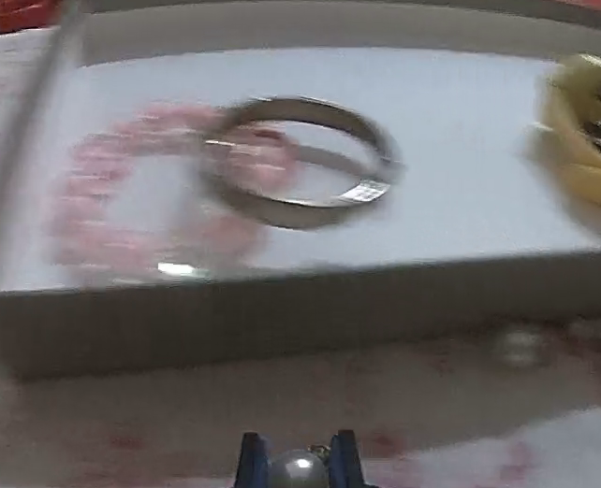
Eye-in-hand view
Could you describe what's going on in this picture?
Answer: A shallow, open box with a pale interior holds a pink beaded ring-shaped item, a shiny silvery band and part of a yellowish ring-shaped object at the right. Below it, a gripper with dark fingertips has a round, shiny item between them. The picture is rather blurry, and the surface under the box is pale with reddish patches.
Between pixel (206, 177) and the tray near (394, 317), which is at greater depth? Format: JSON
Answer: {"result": "pixel (206, 177)"}
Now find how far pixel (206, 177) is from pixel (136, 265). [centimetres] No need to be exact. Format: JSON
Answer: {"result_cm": 5}
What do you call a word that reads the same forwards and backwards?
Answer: A palindrome
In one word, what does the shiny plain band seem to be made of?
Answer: Metal
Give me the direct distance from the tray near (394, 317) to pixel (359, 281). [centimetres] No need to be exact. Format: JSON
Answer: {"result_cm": 2}
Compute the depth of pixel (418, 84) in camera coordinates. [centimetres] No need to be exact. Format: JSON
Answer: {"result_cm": 26}
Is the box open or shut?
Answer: The box is open, with its inside in plain view.
